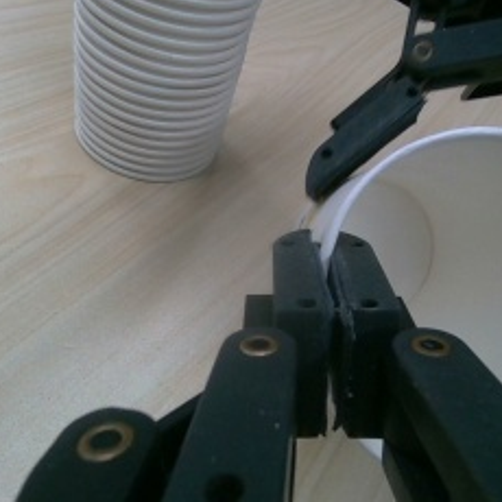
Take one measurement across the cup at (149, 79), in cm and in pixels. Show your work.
True span ≈ 6.9 cm
Opposite edges: (75, 79), (236, 79)
Span in pixels = 236 - 75 = 161 px
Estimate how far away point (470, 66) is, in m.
0.122
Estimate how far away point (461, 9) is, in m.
0.136
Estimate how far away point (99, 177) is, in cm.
21.8
